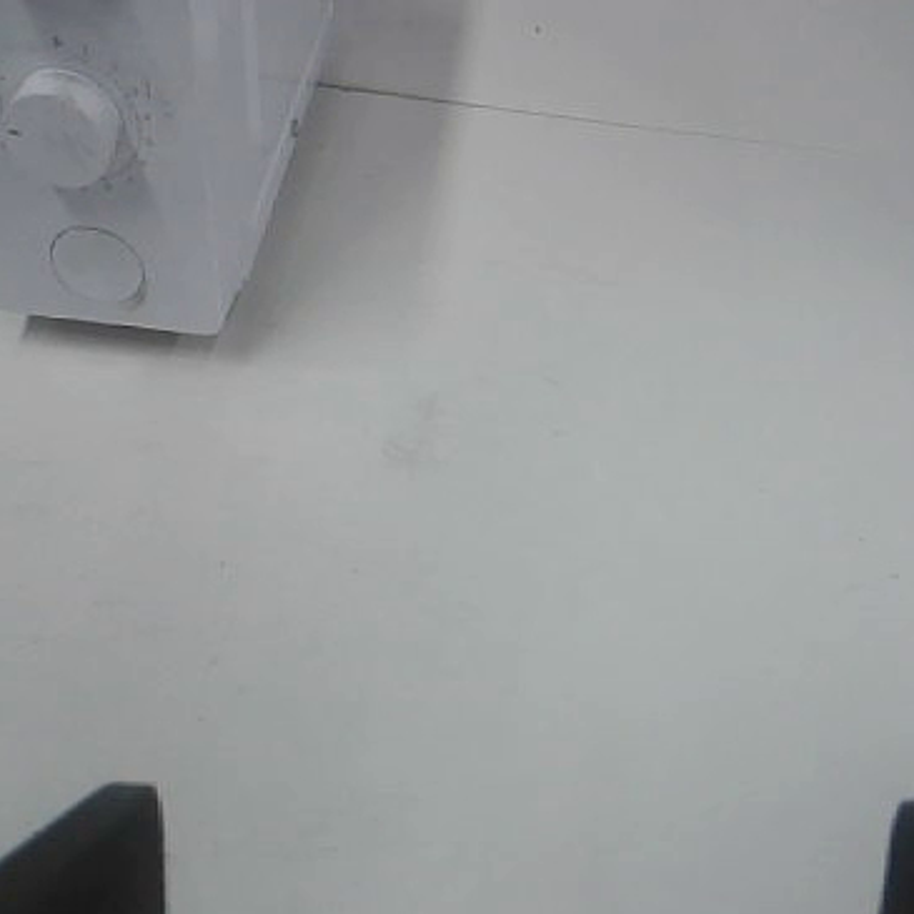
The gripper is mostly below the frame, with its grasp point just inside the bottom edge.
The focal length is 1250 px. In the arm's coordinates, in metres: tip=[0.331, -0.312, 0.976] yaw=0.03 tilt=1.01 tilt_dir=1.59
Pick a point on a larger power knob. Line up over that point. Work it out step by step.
Larger power knob: at (63, 118)
Going straight down, the gripper lands: below the picture
Offset right in the picture ~ -0.153 m
Offset up in the picture ~ 0.331 m
Picture right, in the arm's axes = (cos(yaw), sin(yaw)) = (cos(0.03), sin(0.03)) = (1.000, 0.030)
Picture up, in the arm's axes = (-sin(yaw), cos(yaw)) = (-0.030, 1.000)
Move = offset right * picture right + offset up * picture up = -0.153 * (1.000, 0.030) + 0.331 * (-0.030, 1.000) = (-0.163, 0.326) m
Goal = tip + move = (0.331, -0.312) + (-0.163, 0.326) = (0.168, 0.014) m
Length of the move = sqrt((-0.163)**2 + 0.326**2) = 0.364 m
Lined up before moving (within 0.02 m)? 0.364 >= 0.02, so no
